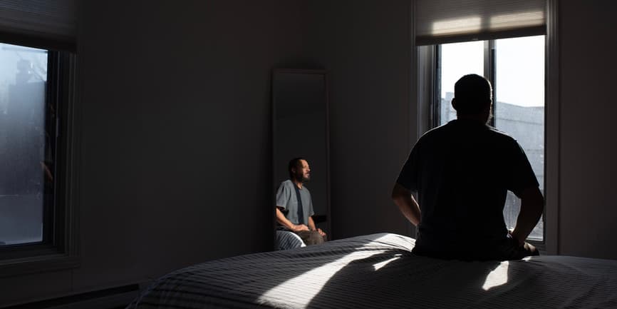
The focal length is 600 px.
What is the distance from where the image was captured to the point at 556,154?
3.82m

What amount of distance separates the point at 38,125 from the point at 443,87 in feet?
9.10

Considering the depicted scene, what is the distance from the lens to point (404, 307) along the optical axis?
141cm

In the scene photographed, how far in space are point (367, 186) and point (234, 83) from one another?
1284 millimetres

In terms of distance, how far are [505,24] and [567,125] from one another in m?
0.79

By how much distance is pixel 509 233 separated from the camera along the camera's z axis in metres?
2.28

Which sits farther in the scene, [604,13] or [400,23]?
[400,23]

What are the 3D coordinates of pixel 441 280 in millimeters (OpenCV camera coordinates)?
(369, 348, 1661)

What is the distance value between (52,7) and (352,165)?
2421mm

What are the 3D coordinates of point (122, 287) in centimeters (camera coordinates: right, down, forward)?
(-116, 82, 373)

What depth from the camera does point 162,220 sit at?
3.95 meters

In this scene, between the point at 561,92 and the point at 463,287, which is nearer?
the point at 463,287

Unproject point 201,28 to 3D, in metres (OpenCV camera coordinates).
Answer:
(-0.75, -0.89, 4.21)

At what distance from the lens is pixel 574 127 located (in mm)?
3783

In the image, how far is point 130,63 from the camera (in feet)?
12.4

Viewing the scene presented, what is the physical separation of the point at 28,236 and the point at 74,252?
0.89 ft

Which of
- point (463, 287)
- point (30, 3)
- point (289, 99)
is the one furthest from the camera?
point (289, 99)

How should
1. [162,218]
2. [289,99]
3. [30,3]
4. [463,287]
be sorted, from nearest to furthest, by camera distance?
1. [463,287]
2. [30,3]
3. [162,218]
4. [289,99]

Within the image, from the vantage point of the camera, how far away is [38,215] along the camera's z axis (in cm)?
351

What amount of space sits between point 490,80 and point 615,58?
2.67ft

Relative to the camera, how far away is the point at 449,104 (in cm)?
444

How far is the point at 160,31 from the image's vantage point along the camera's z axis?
3949mm
